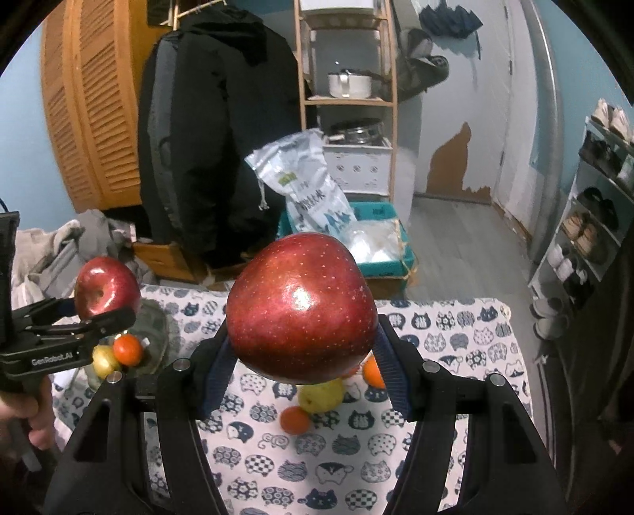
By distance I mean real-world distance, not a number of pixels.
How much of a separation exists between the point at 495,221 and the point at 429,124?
782 mm

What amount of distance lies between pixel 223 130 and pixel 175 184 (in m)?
0.20

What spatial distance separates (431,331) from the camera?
386 mm

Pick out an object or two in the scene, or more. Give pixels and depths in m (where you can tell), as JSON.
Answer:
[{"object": "wooden shelf", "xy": [345, 99], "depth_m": 0.633}, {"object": "dark coat", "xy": [214, 131], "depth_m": 0.539}, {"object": "shoe rack", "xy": [594, 222]}, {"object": "yellow pear", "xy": [321, 396], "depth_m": 0.281}]

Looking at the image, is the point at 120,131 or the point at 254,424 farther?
the point at 120,131

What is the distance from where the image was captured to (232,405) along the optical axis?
31.7cm

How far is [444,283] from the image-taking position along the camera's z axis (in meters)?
0.96

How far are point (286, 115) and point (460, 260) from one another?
103.4 cm

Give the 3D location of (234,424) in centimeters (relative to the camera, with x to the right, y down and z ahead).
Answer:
(-10.8, 25.2, 29.1)

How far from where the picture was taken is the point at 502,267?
979 mm

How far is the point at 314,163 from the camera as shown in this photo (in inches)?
24.88

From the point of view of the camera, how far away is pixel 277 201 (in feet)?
2.29

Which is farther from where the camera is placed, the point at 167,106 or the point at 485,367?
the point at 167,106

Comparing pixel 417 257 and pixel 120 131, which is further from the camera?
pixel 417 257

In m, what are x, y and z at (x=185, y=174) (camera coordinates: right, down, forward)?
(-0.311, -0.210, 0.549)

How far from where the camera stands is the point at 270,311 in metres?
0.08

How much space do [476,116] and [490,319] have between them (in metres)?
1.46

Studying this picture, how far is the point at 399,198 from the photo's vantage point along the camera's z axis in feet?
3.64
